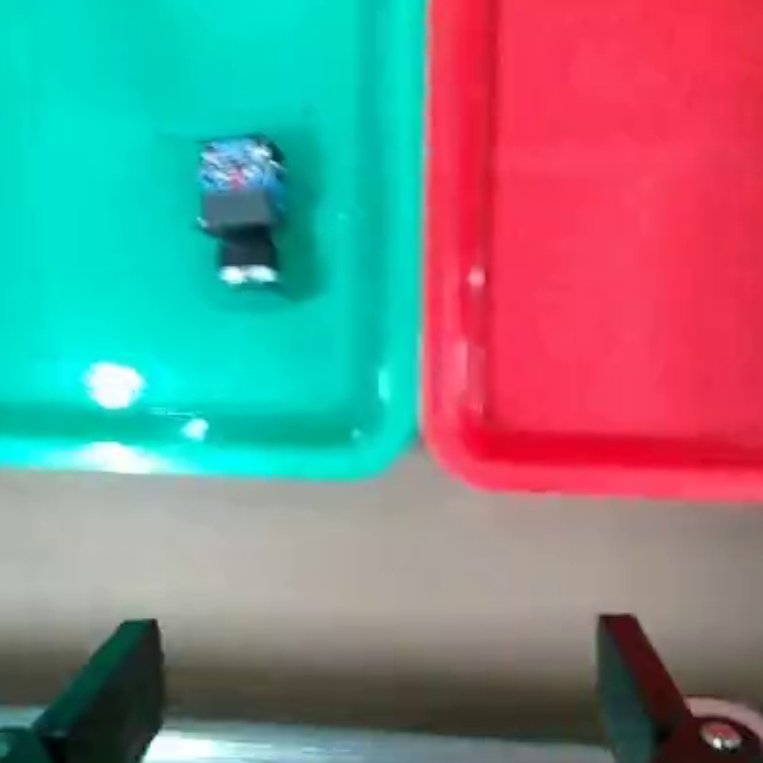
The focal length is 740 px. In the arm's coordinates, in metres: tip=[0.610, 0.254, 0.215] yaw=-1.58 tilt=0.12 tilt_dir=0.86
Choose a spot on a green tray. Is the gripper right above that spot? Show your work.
Green tray: pixel (44, 341)
Going straight down, the gripper lands at: (445, 467)
Gap right in the picture: about -0.208 m
Gap up in the picture: about 0.060 m
Picture right, in the arm's axes = (cos(yaw), sin(yaw)) = (cos(-1.58), sin(-1.58)) = (-0.009, -1.000)
Picture up, in the arm's axes = (-sin(yaw), cos(yaw)) = (1.000, -0.009)
Move = gap right * picture right + gap up * picture up = -0.208 * (-0.009, -1.000) + 0.060 * (1.000, -0.009) = (0.062, 0.207) m
Goal = tip + move = (0.610, 0.254) + (0.062, 0.207) = (0.672, 0.461) m
Distance to move = sqrt(0.062^2 + 0.207^2) = 0.216 m
Lined up (within 0.02 m)? 0.216 >= 0.02, so no
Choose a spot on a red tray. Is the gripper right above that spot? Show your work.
Red tray: pixel (710, 189)
Going straight down, the gripper lands at: (445, 467)
Gap right in the picture: about 0.124 m
Gap up in the picture: about 0.127 m
Picture right, in the arm's axes = (cos(yaw), sin(yaw)) = (cos(-1.58), sin(-1.58)) = (-0.009, -1.000)
Picture up, in the arm's axes = (-sin(yaw), cos(yaw)) = (1.000, -0.009)
Move = gap right * picture right + gap up * picture up = 0.124 * (-0.009, -1.000) + 0.127 * (1.000, -0.009) = (0.126, -0.125) m
Goal = tip + move = (0.610, 0.254) + (0.126, -0.125) = (0.736, 0.129) m
Distance to move = sqrt(0.126^2 + (-0.125)^2) = 0.177 m
Lined up (within 0.02 m)? 0.177 >= 0.02, so no
